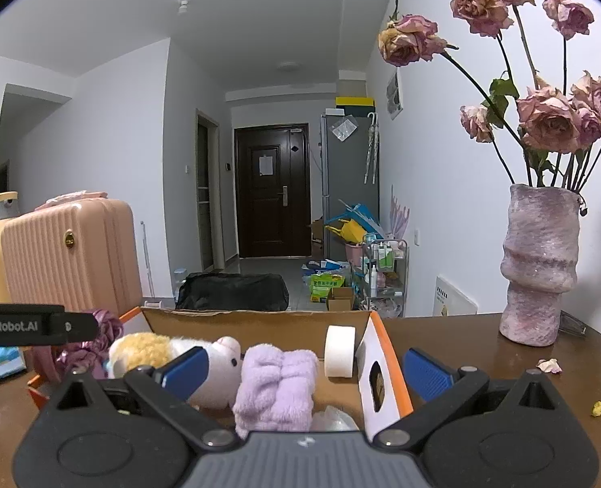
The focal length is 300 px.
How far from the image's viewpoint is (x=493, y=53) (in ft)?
2.19

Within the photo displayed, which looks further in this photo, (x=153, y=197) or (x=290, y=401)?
(x=153, y=197)

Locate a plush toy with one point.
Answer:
(177,351)

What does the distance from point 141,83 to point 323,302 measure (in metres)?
2.80

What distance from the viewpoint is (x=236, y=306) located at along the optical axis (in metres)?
1.22

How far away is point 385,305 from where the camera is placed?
1.98 meters

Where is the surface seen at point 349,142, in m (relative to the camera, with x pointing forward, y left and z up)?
(2.827, -0.475, 1.009)

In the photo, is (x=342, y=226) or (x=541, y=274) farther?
(x=342, y=226)

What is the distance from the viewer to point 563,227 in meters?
0.30

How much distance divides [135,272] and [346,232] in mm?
2220

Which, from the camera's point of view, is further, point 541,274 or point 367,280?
point 367,280

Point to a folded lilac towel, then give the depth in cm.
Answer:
(276, 387), 18.4 cm

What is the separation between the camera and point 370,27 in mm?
2202

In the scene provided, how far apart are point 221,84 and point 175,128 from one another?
1.68 metres

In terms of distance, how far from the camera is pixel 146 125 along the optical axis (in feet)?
8.01

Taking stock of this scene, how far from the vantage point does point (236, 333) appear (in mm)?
377

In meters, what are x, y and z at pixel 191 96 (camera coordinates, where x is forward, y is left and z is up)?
(2.998, 1.243, 1.727)

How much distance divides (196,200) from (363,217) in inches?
80.79

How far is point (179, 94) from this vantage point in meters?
2.69
